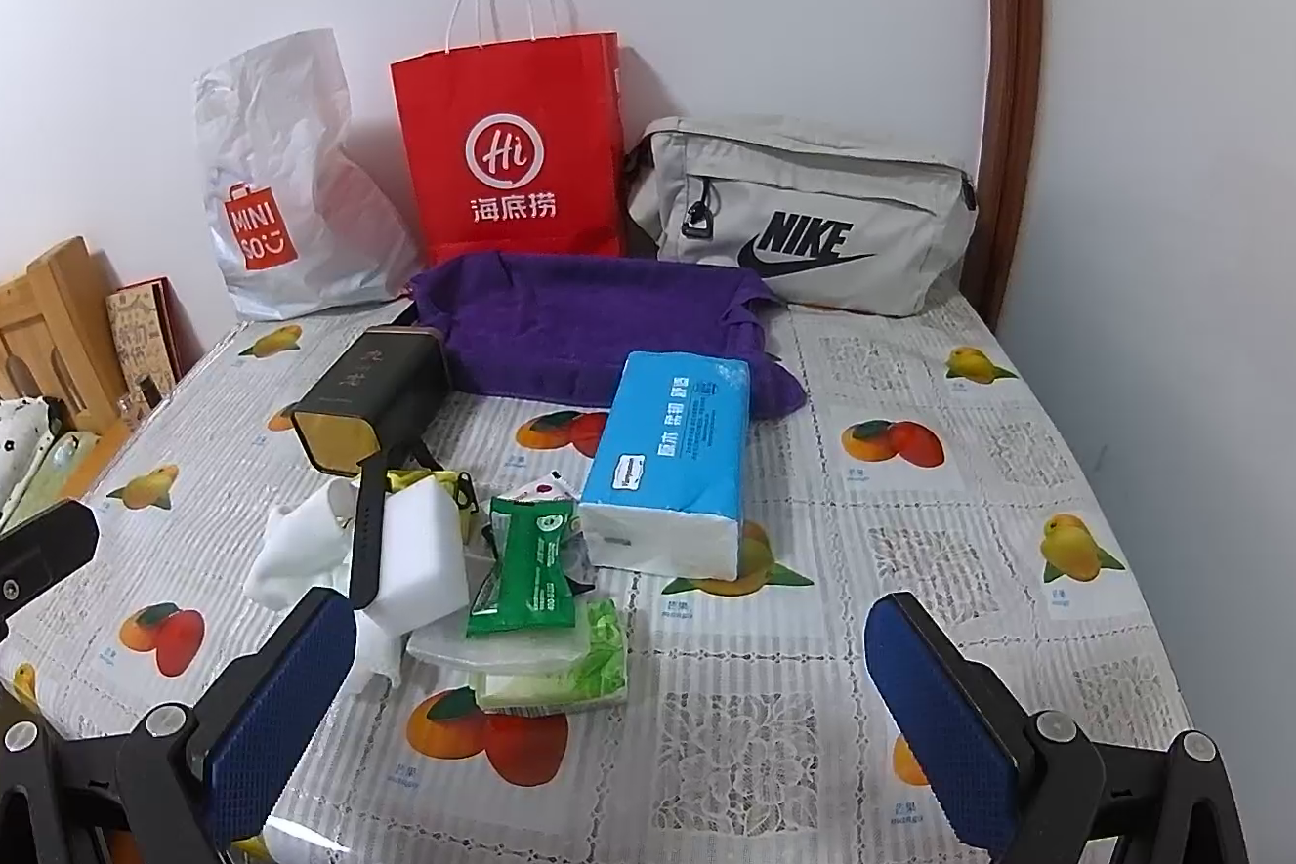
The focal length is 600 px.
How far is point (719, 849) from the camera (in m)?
0.215
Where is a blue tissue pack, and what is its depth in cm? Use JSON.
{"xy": [660, 495], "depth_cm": 32.2}
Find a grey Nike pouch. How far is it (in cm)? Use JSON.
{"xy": [802, 204], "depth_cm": 55.0}
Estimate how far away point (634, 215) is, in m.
0.638
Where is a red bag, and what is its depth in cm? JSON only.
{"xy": [509, 129], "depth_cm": 57.1}
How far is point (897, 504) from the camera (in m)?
0.378
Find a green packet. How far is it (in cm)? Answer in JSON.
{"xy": [530, 596], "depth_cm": 29.9}
